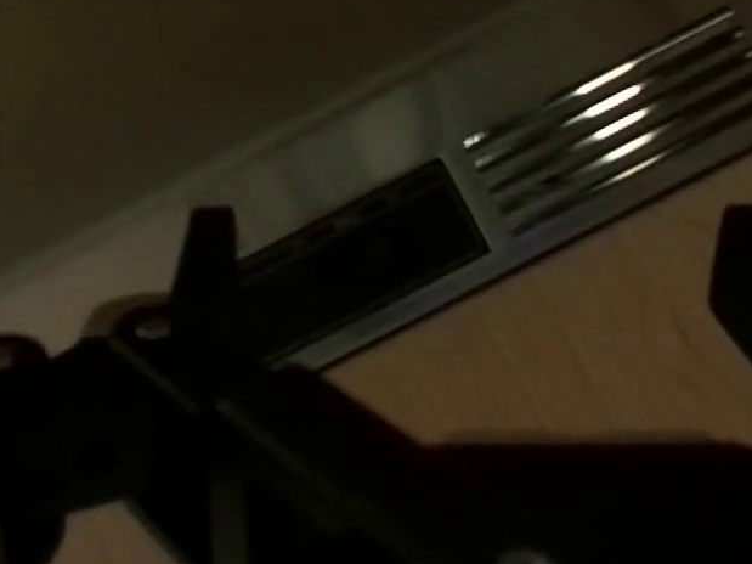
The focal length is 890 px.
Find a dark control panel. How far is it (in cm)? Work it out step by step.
Position in the image: (376, 248)
Edge pixels: (331, 212), (381, 308)
Size in the image = √((381 - 331)² + (308 - 212)²) = 108 px
Actual size ≈ 3.1 cm
Distance = focal length · actual size / size in the image = 890 · 3.1 / 108 = 25.5 cm
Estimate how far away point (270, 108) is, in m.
0.255
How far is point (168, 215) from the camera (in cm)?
26.3
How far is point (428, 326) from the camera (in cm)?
25.1
